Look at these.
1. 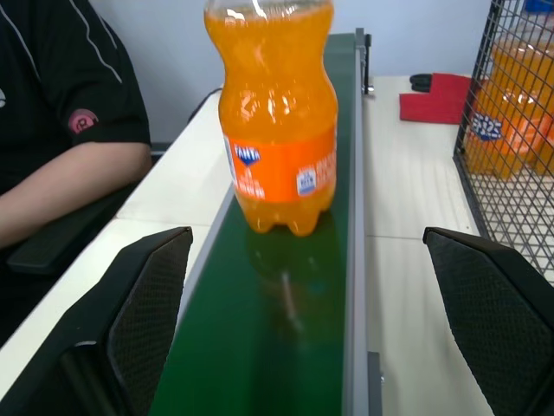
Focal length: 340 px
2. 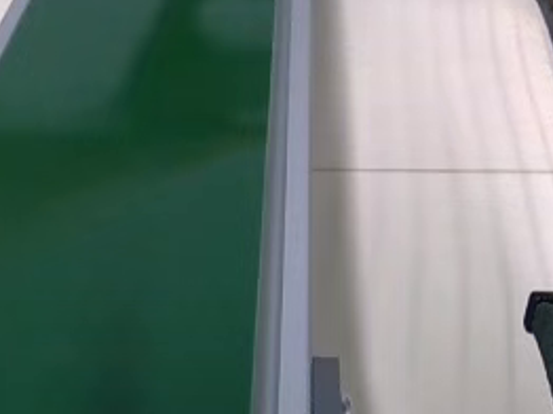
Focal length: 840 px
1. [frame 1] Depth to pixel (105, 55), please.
Roughly 51.3 cm from the viewpoint.
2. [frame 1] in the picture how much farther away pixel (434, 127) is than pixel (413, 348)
21.8 cm, approximately.
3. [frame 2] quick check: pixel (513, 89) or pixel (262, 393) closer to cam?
Pixel (262, 393) sits closer.
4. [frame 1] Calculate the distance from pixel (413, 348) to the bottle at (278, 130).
They're about 15.4 cm apart.
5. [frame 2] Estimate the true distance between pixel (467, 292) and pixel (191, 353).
About 12.8 cm, straight-line.
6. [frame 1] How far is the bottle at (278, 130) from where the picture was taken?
Approximately 16.4 cm.
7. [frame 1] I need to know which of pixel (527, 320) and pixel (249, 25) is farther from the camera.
Pixel (249, 25) sits farther back.
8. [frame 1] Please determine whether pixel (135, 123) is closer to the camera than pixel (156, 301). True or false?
False
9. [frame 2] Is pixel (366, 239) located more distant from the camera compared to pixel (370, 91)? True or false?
False
